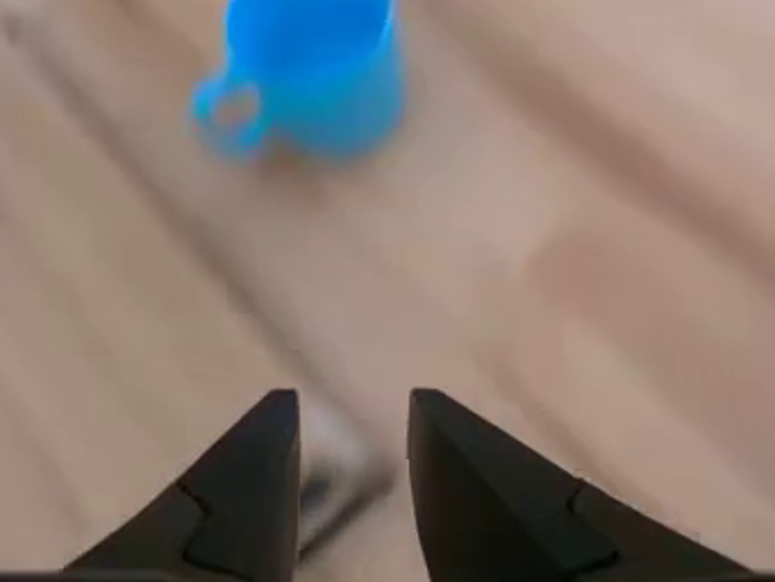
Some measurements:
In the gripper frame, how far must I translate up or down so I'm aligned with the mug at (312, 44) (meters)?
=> up: 0.039 meters
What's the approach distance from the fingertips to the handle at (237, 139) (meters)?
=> roughly 0.371 meters
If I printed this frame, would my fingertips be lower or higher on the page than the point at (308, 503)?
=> higher
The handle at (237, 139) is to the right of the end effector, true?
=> no
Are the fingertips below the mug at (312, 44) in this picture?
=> yes
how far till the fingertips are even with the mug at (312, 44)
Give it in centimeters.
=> roughly 37.1 centimeters
